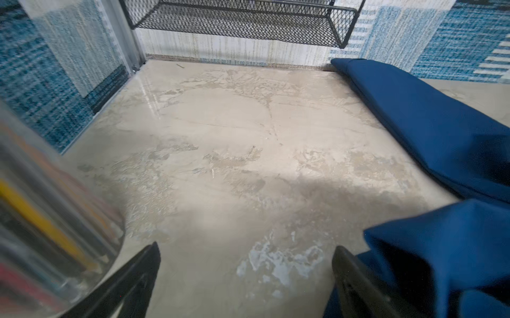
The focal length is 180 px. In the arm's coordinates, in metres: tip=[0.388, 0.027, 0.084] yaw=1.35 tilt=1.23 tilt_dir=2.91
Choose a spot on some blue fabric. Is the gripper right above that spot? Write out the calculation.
Blue fabric: pixel (454, 139)
Going straight down, the gripper lands at: (240, 284)
Error right in the picture ~ 0.282 m
Error up in the picture ~ 0.146 m
Picture right, in the arm's axes = (cos(yaw), sin(yaw)) = (cos(1.35), sin(1.35)) = (0.219, 0.976)
Picture up, in the arm's axes = (-sin(yaw), cos(yaw)) = (-0.976, 0.219)
Move = error right * picture right + error up * picture up = 0.282 * (0.219, 0.976) + 0.146 * (-0.976, 0.219) = (-0.081, 0.307) m
New position = tip + move = (0.388, 0.027) + (-0.081, 0.307) = (0.307, 0.334) m
Length of the move = sqrt((-0.081)**2 + 0.307**2) = 0.318 m
Lined up (within 0.02 m)? 0.318 >= 0.02, so no
